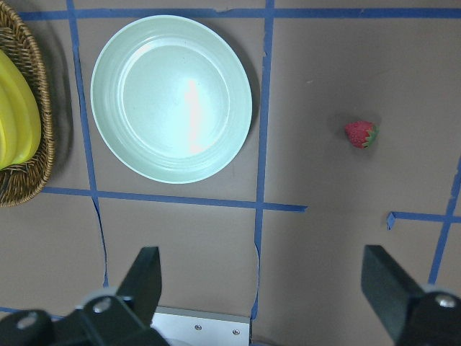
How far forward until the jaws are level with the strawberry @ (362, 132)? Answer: about 231 millimetres
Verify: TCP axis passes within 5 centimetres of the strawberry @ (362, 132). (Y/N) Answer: N
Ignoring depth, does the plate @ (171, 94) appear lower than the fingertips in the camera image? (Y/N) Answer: N
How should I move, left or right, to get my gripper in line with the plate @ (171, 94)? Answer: left
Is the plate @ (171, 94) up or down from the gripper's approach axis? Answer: up
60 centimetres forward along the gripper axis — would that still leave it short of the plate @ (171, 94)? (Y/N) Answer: N
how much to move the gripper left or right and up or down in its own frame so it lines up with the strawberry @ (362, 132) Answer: right 125 millimetres and up 36 millimetres
